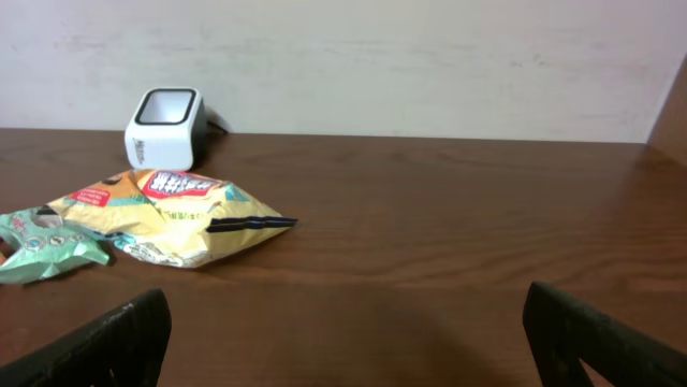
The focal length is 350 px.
What is the remaining forward travel for the fingers to reach the white-and-yellow plastic snack bag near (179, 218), in inches?
Answer: 8.4
What is the remaining forward travel for the fingers to reach the teal wrapper, in inches?
Answer: 7.4
Should you shift left or right to be lined up with the white-and-yellow plastic snack bag?
Answer: left
